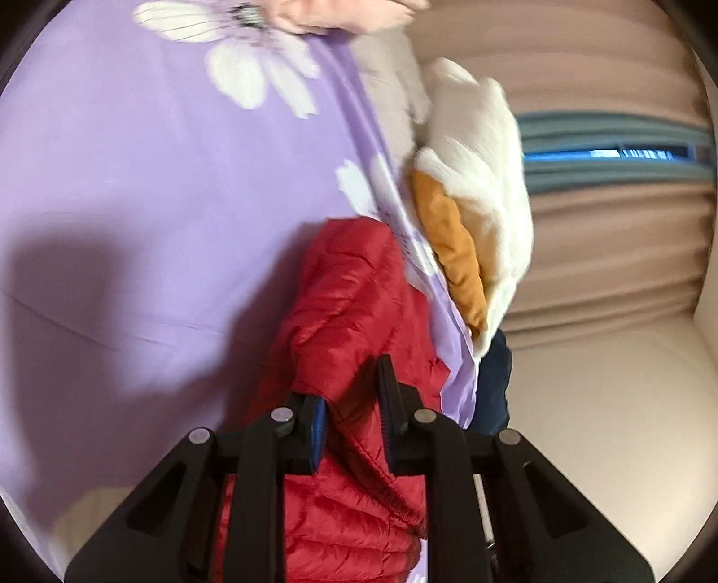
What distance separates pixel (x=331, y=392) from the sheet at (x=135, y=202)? 4.5 inches
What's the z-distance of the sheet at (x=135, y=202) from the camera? 3.2 inches
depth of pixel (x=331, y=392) 3.9 inches
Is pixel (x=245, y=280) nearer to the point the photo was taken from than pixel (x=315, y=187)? yes
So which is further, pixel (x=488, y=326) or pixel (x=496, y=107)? pixel (x=488, y=326)
